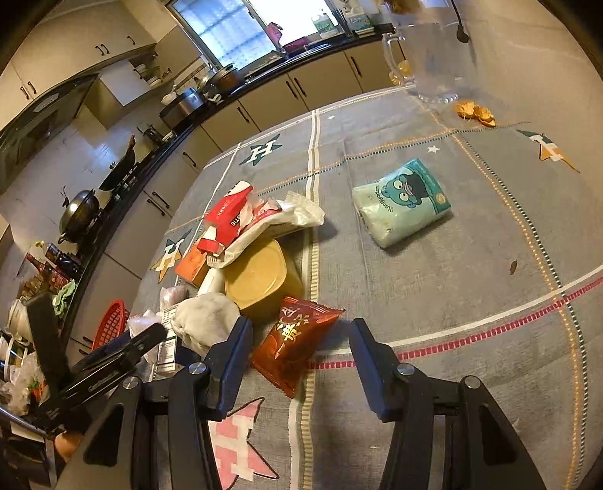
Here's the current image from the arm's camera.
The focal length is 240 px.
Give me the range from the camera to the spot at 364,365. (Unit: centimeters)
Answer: About 8.6cm.
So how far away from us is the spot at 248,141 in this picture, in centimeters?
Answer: About 54.8cm.
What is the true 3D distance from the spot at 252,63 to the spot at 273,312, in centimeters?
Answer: About 219.6cm.
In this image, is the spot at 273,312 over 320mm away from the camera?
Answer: No.
